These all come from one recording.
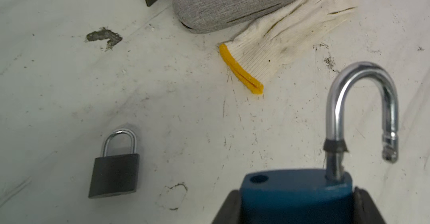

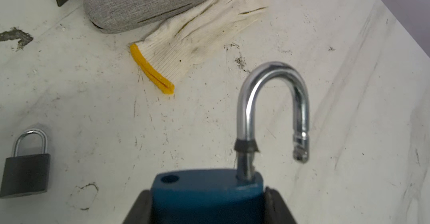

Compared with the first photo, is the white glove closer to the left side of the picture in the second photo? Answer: Yes.
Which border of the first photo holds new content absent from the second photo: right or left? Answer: Left.
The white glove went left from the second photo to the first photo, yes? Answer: No.
